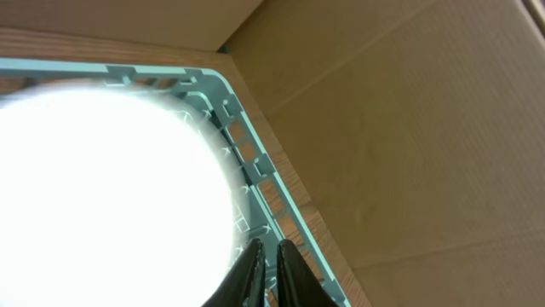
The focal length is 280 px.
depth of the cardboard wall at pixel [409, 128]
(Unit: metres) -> About 0.47 m from the camera.
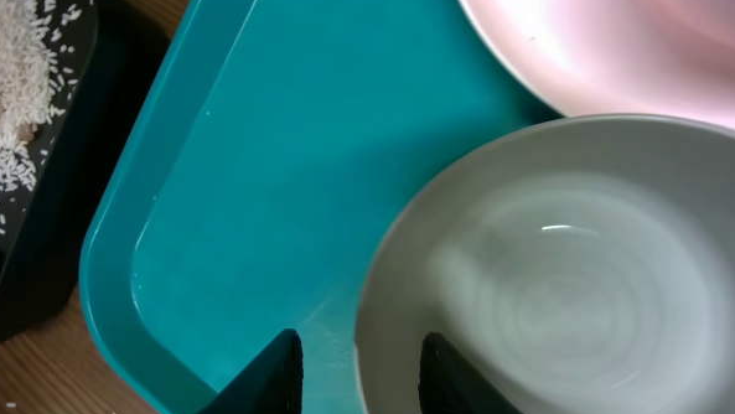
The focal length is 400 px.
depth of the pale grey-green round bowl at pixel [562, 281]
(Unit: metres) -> About 0.13 m from the camera.
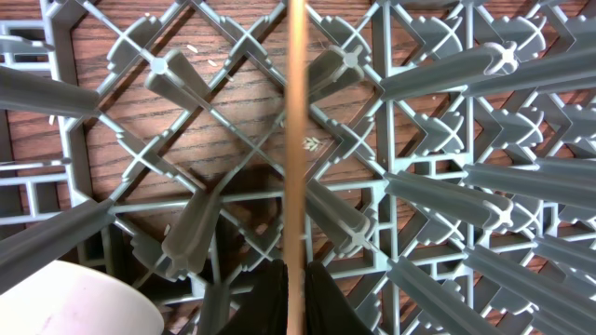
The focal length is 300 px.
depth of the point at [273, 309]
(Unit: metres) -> About 0.06 m from the camera.
